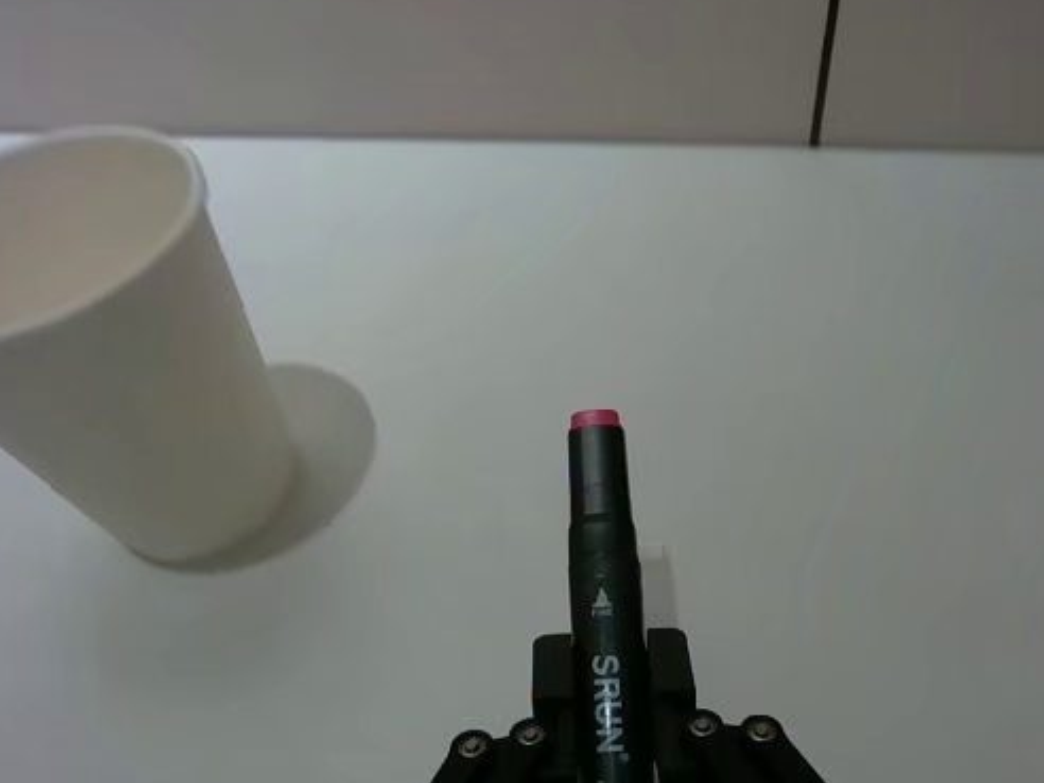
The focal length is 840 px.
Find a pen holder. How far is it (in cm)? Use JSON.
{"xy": [115, 346], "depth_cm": 19.8}
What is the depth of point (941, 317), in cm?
31.1
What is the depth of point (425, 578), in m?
0.258
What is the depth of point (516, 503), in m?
0.273
